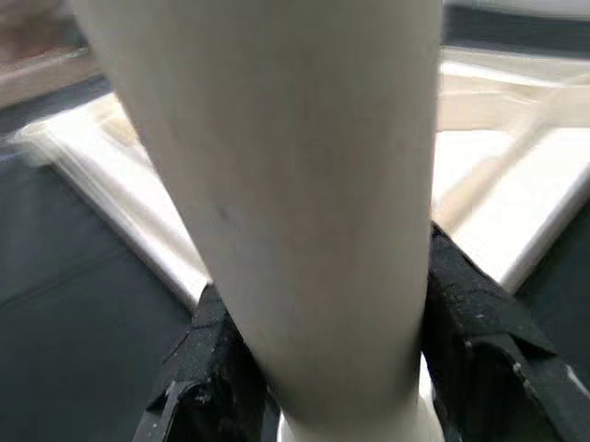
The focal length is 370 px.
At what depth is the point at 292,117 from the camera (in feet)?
0.146

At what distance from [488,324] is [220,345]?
0.043m

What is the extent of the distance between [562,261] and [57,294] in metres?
0.288

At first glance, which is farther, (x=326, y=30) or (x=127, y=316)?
(x=127, y=316)

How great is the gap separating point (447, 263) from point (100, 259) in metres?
0.224

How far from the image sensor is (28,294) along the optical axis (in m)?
0.217

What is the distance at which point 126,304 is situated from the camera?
8.13 inches

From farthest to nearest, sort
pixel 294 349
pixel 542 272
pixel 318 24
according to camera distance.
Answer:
pixel 542 272, pixel 294 349, pixel 318 24

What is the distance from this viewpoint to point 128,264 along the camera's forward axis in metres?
0.229

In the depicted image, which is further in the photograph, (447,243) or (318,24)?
(447,243)

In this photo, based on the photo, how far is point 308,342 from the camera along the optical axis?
0.189 feet

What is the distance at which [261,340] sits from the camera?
6.1 centimetres

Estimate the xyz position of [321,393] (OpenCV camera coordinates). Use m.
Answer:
(0.005, 0.032, 0.066)

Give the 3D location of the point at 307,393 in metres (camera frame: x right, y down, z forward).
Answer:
(0.002, 0.032, 0.067)

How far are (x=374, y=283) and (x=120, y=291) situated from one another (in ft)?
0.652

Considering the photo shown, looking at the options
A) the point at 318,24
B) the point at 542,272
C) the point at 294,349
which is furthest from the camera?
the point at 542,272

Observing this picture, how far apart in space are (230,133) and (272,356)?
0.038 m

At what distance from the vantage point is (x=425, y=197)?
0.053 metres

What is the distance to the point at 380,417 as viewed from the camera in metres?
0.073

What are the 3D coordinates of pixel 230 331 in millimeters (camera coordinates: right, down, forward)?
(-11, 20, 66)

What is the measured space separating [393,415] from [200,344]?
4.2 centimetres

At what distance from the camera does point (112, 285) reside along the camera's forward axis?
217 mm
